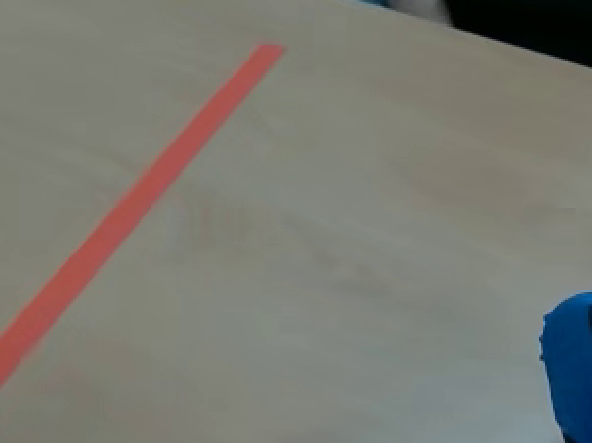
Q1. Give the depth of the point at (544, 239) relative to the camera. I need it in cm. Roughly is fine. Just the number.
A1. 51

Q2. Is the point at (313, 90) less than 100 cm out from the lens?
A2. Yes

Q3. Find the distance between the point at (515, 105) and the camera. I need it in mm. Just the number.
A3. 615

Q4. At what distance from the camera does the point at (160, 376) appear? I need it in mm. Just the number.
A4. 413

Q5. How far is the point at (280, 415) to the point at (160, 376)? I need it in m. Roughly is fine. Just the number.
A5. 0.07

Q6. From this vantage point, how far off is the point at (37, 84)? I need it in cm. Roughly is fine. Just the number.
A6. 58

